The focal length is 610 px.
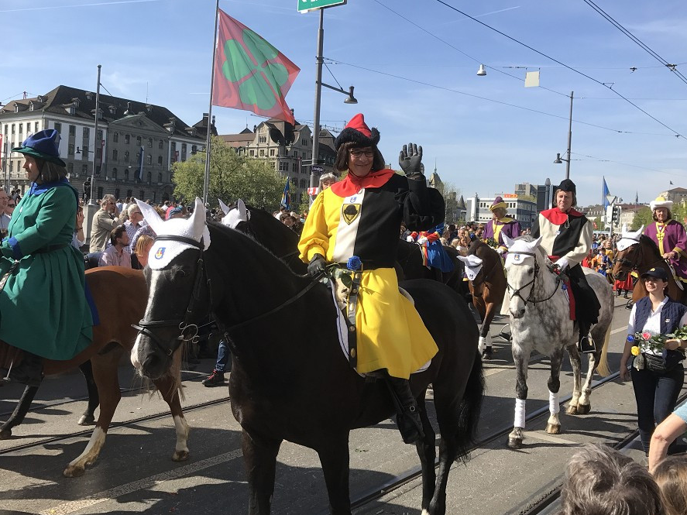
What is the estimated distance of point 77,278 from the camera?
5.32m

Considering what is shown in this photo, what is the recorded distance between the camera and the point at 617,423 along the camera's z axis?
7794mm

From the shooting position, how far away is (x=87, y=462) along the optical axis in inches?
216

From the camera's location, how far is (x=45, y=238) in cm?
499

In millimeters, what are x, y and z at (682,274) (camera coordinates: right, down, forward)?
(5563, 273, 10255)

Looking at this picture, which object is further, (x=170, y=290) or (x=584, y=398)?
(x=584, y=398)

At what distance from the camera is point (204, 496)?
5046mm

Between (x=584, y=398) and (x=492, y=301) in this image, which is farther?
(x=492, y=301)

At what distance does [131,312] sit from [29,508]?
6.22 feet

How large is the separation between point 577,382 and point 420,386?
180 inches

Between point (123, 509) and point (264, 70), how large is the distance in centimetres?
1080

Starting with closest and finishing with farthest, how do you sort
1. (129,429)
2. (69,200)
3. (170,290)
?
(170,290), (69,200), (129,429)

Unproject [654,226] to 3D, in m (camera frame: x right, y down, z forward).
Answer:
(5.51, -0.56, 11.04)

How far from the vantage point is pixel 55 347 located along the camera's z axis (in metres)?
5.03

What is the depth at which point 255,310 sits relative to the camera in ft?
11.2

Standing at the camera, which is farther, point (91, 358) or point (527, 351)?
point (527, 351)

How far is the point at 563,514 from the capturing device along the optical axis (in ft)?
7.13

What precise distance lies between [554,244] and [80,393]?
672 cm

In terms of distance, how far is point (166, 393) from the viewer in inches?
239

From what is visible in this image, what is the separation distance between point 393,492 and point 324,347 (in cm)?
229

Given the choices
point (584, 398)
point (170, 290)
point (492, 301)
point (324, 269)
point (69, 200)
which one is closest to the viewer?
point (170, 290)

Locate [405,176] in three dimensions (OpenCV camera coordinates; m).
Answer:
(0.42, -0.55, 4.13)

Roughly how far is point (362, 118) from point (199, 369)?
23.1ft
